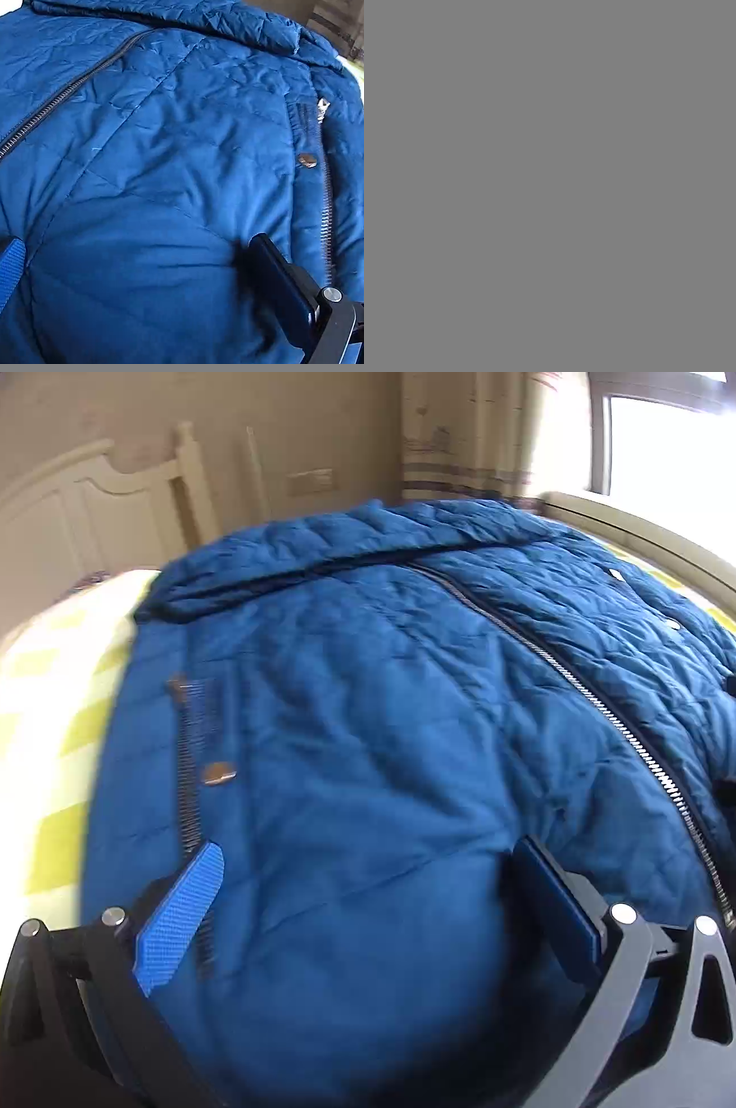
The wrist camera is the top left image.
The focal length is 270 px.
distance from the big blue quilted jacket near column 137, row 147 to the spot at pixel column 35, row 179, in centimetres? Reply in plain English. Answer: The Euclidean distance from the big blue quilted jacket near column 137, row 147 to the spot at pixel column 35, row 179 measures 6.0 centimetres.
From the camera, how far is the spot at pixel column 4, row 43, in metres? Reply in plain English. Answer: The depth of the spot at pixel column 4, row 43 is 0.225 metres.
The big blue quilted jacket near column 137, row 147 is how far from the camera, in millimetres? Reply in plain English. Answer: The distance between the lens and the big blue quilted jacket near column 137, row 147 is 149 millimetres.
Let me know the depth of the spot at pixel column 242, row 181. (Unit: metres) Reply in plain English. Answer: From the lens, the spot at pixel column 242, row 181 is about 0.143 metres away.
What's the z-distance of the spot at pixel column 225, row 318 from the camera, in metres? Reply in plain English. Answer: The spot at pixel column 225, row 318 appears at a camera distance of 0.101 metres.
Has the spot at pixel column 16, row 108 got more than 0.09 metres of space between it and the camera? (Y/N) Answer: Y
